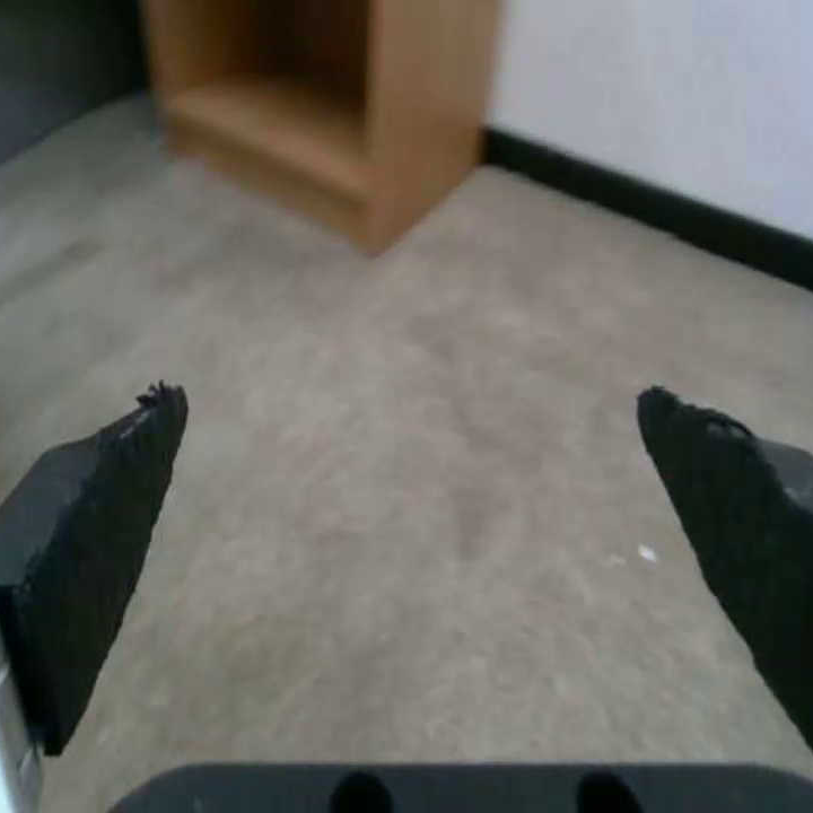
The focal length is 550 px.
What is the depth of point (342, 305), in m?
0.647
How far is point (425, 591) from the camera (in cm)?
42.0
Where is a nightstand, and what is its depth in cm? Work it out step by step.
Pixel: (334, 101)
Edge pixels: (166, 127), (482, 127)
Size in the image = 482 − 166 = 316 px
Actual size ≈ 49.1 cm
Distance = focal length × actual size ÷ size in the image = 550 × 49.1 ÷ 316 = 85.5 cm
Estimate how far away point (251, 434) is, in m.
0.511
